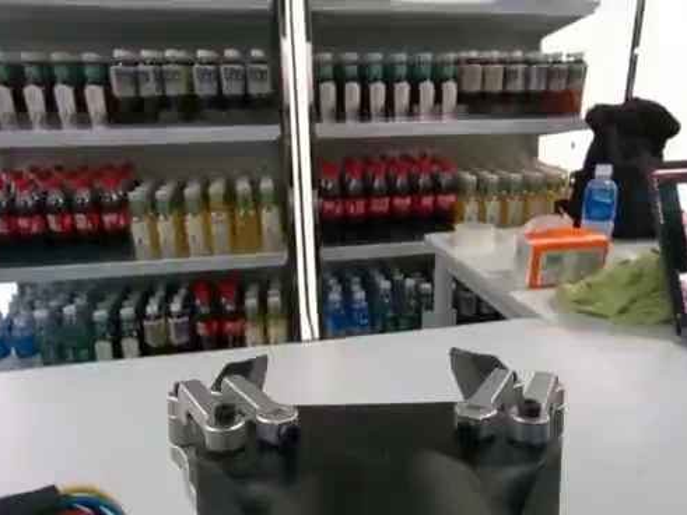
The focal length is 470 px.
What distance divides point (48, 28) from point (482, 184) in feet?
4.615

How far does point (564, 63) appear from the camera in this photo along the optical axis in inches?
55.08

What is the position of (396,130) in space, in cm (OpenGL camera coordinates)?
(15.6, 36.9, -135.6)

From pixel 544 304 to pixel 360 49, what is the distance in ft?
3.816

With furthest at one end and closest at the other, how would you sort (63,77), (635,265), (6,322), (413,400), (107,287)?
(107,287) → (6,322) → (63,77) → (635,265) → (413,400)

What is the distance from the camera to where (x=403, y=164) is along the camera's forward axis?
1.484m

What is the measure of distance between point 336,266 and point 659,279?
1.050 m

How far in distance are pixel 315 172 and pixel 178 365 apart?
77.1 cm

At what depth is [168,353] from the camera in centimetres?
139.0

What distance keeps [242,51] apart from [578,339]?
1.391m

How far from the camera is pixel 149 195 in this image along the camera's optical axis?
132.4 cm

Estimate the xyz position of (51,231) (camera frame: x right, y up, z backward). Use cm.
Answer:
(-79.7, 7.0, -126.7)

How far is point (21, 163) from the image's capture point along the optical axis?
152.1cm

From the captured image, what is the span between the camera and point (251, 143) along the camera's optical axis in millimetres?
1642

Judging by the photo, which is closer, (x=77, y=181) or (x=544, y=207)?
(x=77, y=181)

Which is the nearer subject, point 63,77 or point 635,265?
point 635,265

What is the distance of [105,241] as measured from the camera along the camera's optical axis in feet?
4.305

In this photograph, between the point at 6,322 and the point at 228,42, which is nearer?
the point at 6,322

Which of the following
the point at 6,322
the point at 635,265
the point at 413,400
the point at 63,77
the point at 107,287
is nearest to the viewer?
the point at 413,400

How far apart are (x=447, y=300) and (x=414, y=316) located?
225 mm

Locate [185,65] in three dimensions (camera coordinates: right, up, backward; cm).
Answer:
(-43.0, 52.2, -127.0)

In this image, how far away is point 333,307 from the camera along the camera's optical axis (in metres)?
1.417

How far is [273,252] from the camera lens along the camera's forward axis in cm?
136.6
